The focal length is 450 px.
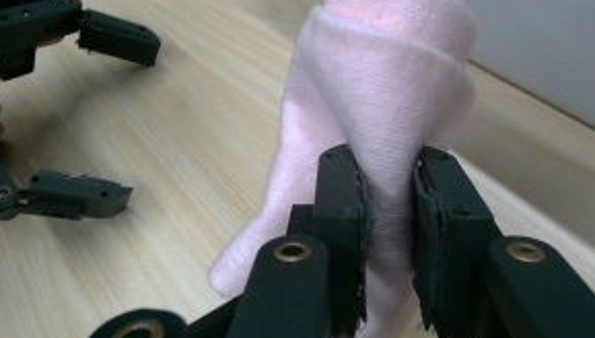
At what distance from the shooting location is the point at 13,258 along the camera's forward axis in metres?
0.239

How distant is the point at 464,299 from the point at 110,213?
18.0cm

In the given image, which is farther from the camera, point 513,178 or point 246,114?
point 246,114

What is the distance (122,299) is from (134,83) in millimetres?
129

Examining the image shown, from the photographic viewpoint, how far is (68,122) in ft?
0.906

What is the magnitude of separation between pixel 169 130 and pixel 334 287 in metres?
0.190

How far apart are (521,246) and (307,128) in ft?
0.174

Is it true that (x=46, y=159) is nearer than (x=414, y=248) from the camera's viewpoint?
No

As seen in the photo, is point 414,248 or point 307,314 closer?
point 307,314

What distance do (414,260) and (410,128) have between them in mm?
27

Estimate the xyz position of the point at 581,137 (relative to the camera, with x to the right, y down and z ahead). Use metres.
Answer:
(0.115, -0.013, 0.169)

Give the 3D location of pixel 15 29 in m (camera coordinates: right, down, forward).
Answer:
(-0.131, -0.066, 0.222)

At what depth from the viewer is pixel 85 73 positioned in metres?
0.293

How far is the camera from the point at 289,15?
0.848 ft

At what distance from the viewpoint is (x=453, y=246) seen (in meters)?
0.072

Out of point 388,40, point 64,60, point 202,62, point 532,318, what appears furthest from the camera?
point 64,60

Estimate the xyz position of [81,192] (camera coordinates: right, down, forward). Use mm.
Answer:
(-92, 10, 203)

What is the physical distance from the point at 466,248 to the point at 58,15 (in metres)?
0.239

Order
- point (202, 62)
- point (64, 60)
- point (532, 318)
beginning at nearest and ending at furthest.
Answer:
point (532, 318) < point (202, 62) < point (64, 60)

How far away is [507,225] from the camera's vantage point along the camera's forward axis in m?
0.164

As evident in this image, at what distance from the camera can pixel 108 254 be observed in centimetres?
22.1

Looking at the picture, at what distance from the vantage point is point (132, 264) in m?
0.214

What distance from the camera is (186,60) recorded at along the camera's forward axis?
0.269 metres
